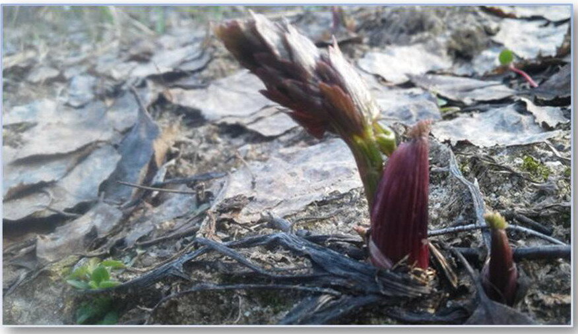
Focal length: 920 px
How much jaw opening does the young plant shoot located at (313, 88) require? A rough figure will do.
roughly 0.02 m
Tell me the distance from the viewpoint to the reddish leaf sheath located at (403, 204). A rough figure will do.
roughly 0.25 m
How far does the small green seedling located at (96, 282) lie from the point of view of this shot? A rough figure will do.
roughly 0.29 m
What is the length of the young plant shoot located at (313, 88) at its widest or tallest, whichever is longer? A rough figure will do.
roughly 0.05 m
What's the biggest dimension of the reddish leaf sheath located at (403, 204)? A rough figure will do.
roughly 0.04 m
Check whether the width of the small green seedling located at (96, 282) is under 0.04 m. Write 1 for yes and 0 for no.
1
